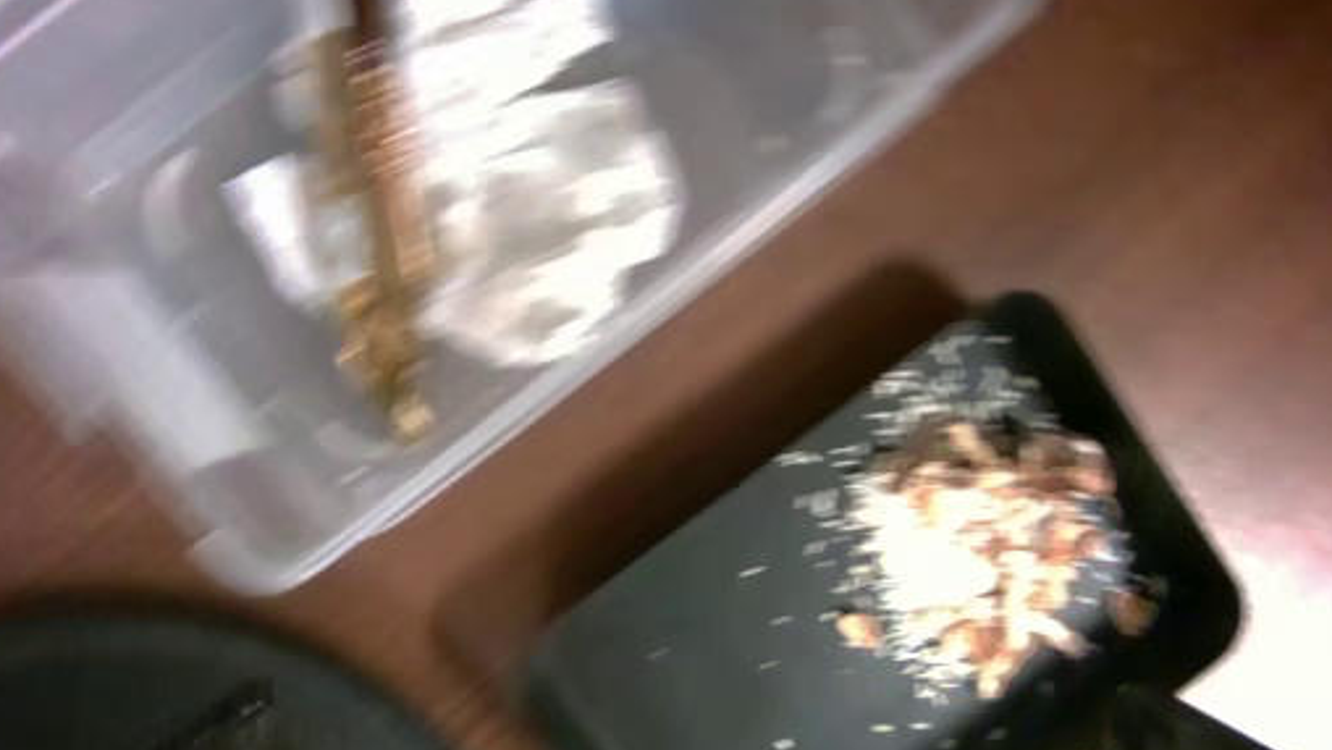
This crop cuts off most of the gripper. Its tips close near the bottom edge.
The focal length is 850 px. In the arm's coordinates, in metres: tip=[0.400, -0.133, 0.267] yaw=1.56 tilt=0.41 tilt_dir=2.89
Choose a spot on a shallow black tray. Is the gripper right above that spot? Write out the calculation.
Shallow black tray: pixel (677, 675)
Going straight down, the gripper lands at: (627, 473)
Gap right in the picture ≈ 0.022 m
Gap up in the picture ≈ -0.089 m
Picture right, in the arm's axes = (cos(yaw), sin(yaw)) = (cos(1.56), sin(1.56)) = (0.011, 1.000)
Picture up, in the arm's axes = (-sin(yaw), cos(yaw)) = (-1.000, 0.011)
Move = gap right × picture right + gap up × picture up = 0.022 × (0.011, 1.000) + (-0.089) × (-1.000, 0.011) = (0.089, 0.021) m
Goal = tip + move = (0.400, -0.133) + (0.089, 0.021) = (0.489, -0.112) m
Length of the move = √(0.089² + 0.021²) = 0.091 m
Lined up (within 0.02 m)? 0.091 ≥ 0.02, so no
